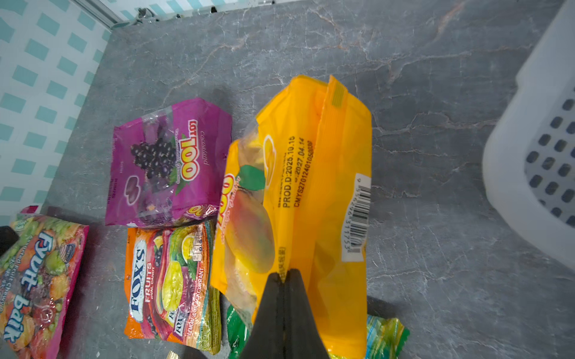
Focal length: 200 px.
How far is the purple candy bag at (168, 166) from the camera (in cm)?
24.1
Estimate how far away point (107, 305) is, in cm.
31.4
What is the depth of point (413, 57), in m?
0.224
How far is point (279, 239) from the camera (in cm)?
9.2
